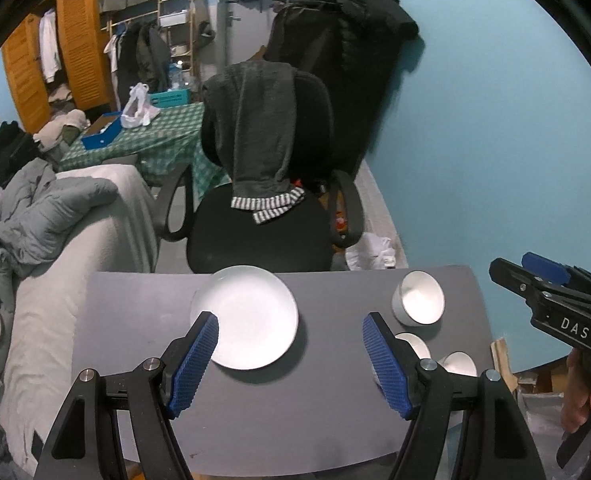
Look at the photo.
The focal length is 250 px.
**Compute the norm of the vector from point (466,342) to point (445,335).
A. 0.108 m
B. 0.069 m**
B

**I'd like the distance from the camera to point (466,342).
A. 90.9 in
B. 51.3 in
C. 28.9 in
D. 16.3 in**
D

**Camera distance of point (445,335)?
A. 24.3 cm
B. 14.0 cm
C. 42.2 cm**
C

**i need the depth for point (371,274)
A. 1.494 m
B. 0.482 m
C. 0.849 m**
B

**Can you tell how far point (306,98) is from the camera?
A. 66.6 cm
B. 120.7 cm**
A

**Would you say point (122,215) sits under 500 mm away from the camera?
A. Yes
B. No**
B

